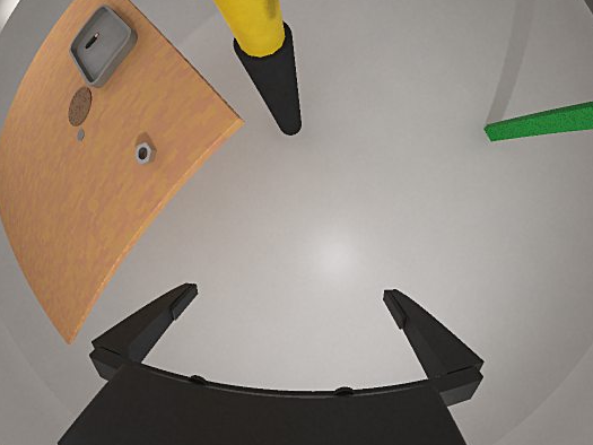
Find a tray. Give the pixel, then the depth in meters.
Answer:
[102,45], 0.297 meters

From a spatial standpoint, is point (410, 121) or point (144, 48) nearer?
point (144, 48)

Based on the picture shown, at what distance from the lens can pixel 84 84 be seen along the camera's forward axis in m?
0.317

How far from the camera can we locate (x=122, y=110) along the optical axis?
328mm

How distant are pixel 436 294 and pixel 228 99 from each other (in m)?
1.324

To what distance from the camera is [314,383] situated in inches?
46.03

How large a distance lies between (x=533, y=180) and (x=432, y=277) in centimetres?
86.3

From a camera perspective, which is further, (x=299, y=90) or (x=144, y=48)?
(x=299, y=90)

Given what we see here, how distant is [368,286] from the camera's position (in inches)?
40.94

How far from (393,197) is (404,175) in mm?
105

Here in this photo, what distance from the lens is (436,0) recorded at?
2.436 ft

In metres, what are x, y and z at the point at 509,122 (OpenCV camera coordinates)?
(0.902, -0.408, 0.683)

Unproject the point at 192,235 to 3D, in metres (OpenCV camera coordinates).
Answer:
(-0.468, 0.062, 1.030)

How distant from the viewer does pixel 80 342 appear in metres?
1.269

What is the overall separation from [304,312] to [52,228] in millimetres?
1016

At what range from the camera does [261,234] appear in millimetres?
1014

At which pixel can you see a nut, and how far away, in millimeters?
(141,154), 335 millimeters

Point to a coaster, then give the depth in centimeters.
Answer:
[79,106], 32.3 centimeters

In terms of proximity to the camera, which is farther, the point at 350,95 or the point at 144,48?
the point at 350,95

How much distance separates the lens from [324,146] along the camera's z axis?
93.5 cm
